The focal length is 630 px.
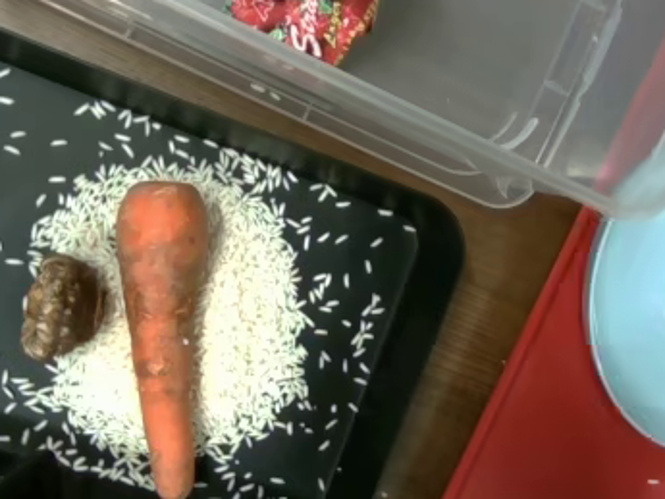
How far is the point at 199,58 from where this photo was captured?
0.923 ft

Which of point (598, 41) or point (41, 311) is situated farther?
point (598, 41)

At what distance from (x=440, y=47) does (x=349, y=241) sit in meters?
0.103

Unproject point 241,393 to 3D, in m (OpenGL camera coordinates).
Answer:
(-0.043, -0.069, -0.300)

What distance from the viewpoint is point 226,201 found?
0.954 feet

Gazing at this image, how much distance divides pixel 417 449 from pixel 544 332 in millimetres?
90

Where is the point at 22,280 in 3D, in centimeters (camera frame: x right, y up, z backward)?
(-13.6, -1.4, -28.3)

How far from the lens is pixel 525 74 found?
30.4cm

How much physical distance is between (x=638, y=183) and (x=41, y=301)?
9.15 inches

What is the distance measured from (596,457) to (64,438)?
0.270 meters

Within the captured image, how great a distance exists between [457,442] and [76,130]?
0.777 ft

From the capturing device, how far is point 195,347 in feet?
0.920

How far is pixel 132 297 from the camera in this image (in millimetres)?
263

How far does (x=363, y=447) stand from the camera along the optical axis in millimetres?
309

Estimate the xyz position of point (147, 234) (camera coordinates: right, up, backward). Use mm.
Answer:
(-73, 6, -253)

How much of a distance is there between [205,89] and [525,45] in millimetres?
155

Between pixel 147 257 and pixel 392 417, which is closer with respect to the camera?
pixel 147 257

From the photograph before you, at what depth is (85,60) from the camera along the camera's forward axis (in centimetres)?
27.7

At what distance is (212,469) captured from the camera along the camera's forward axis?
0.991 ft

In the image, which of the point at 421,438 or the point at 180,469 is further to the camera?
the point at 421,438

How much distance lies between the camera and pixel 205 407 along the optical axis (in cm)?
29.7
